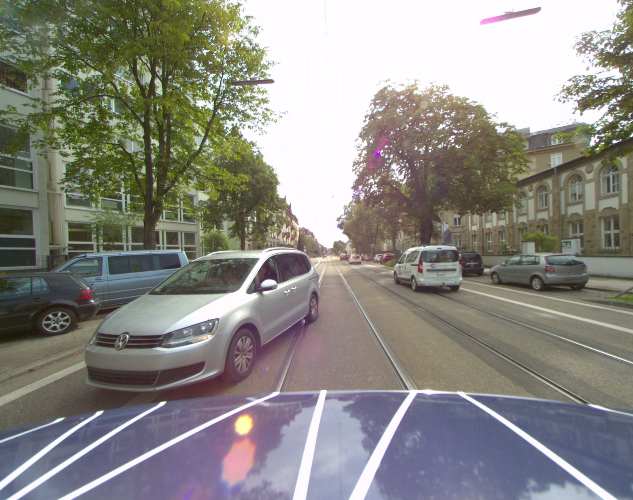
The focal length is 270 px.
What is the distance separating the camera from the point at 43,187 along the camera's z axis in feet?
44.6

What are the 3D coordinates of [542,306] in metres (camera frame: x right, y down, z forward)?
(6.73, 1.69, 7.76)

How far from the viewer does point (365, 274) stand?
69.9 feet

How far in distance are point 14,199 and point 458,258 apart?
62.9ft

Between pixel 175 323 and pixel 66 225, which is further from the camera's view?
pixel 66 225

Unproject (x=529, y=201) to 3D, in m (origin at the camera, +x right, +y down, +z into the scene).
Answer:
(19.91, -4.49, 24.61)

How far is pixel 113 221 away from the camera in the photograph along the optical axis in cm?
1956

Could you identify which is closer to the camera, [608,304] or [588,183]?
[608,304]

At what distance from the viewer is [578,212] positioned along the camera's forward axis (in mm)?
19794

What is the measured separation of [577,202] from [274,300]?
26.3m

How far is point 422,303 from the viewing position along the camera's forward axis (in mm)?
8534

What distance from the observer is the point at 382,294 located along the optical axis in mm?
10722

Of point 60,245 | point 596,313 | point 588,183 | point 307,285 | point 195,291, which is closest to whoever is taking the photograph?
point 195,291

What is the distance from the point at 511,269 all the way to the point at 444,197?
9.89 metres

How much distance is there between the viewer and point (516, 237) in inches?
1039

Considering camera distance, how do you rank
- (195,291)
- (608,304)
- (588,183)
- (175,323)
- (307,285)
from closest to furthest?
(175,323) → (195,291) → (307,285) → (608,304) → (588,183)

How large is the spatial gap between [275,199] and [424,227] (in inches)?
524

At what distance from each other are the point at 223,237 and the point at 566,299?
28.7 meters

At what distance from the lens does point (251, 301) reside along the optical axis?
3860mm

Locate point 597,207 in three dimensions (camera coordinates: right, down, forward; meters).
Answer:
(19.63, -2.96, 18.22)

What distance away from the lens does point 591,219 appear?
18713 mm

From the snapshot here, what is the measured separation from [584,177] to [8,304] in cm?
2999

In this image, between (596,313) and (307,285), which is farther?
(596,313)
